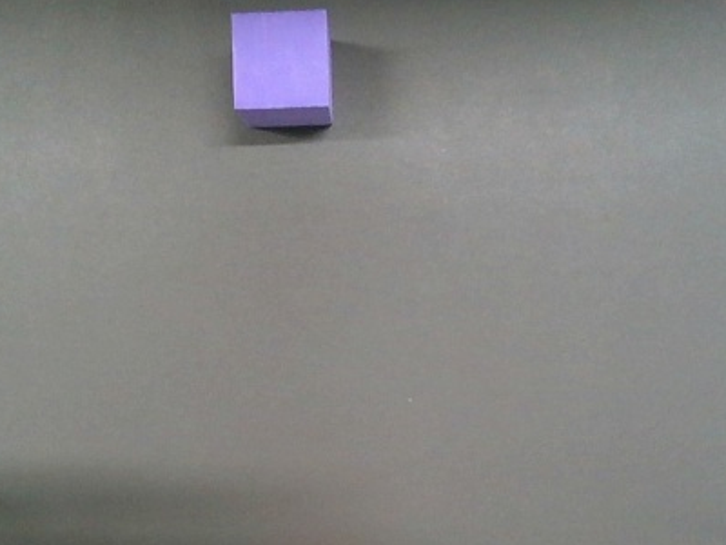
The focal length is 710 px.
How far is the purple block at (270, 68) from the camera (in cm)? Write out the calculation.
Real size: about 6.2 cm
Edges: (232, 70), (329, 67)
Size in the image = sqrt((329 - 232)^2 + (70 - 67)^2) = 97 px
Depth = focal length * real size / size in the image = 710 * 6.2 / 97 = 45.4 cm
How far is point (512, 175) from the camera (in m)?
0.510
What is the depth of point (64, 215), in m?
0.521
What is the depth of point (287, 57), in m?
0.453
